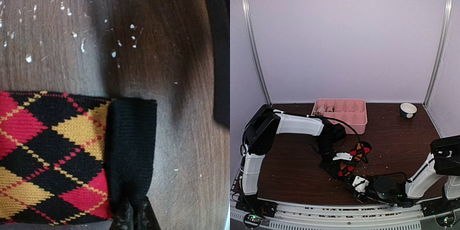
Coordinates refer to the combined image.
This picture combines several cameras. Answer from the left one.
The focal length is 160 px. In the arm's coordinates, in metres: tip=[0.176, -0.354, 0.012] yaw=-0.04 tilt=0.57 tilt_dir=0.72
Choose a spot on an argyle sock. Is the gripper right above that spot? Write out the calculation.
Argyle sock: pixel (34, 153)
Where the gripper would land: (130, 197)
Offset right in the picture ~ -0.056 m
Offset up in the picture ~ 0.038 m
Picture right, in the arm's axes = (cos(yaw), sin(yaw)) = (cos(-0.04), sin(-0.04)) = (0.999, -0.040)
Picture up, in the arm's axes = (-sin(yaw), cos(yaw)) = (0.040, 0.999)
Move = offset right * picture right + offset up * picture up = -0.056 * (0.999, -0.040) + 0.038 * (0.040, 0.999) = (-0.054, 0.040) m
New position = tip + move = (0.176, -0.354) + (-0.054, 0.040) = (0.122, -0.314) m
Distance to move = sqrt((-0.054)**2 + 0.040**2) = 0.067 m
Lined up (within 0.02 m)? 0.067 >= 0.02, so no
